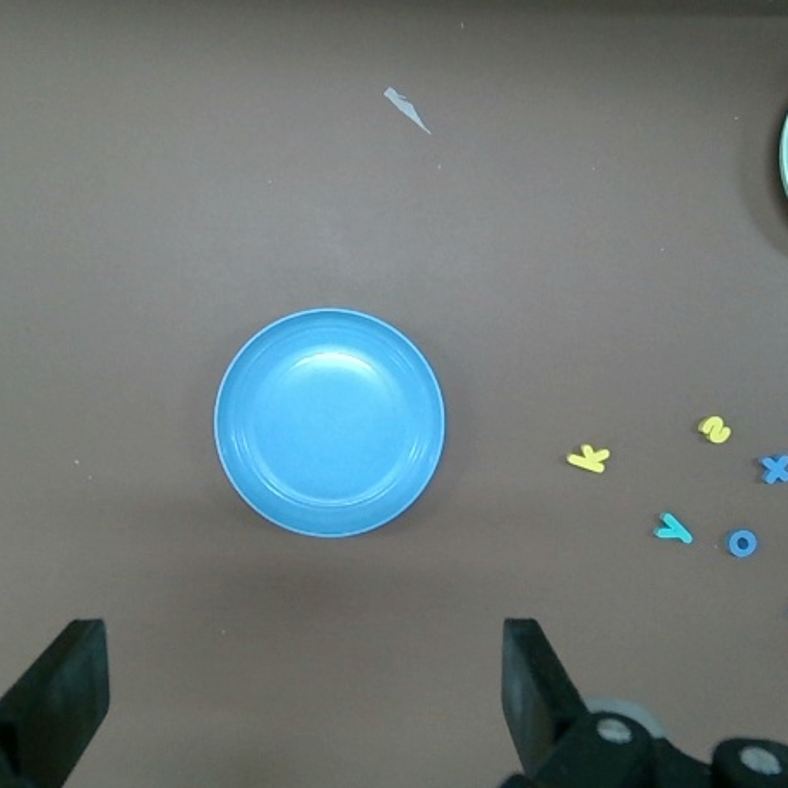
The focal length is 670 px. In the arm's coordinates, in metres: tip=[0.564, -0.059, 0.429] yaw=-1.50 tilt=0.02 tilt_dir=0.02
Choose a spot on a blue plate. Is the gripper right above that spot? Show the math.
Blue plate: pixel (330, 403)
Going straight down, the gripper lands at: (338, 416)
Error right in the image ≈ -0.006 m
Error up in the image ≈ 0.011 m
Image right, in the arm's axes = (cos(yaw), sin(yaw)) = (cos(-1.50), sin(-1.50)) = (0.071, -0.997)
Image up, in the arm's axes = (-sin(yaw), cos(yaw)) = (0.997, 0.071)
Move = error right · image right + error up · image up = -0.006 · (0.071, -0.997) + 0.011 · (0.997, 0.071) = (0.011, 0.007) m
Goal = tip + move = (0.564, -0.059) + (0.011, 0.007) = (0.575, -0.052) m
Distance to move = √(0.011² + 0.007²) = 0.013 m
Lined up (within 0.02 m)? 0.013 < 0.02, so yes
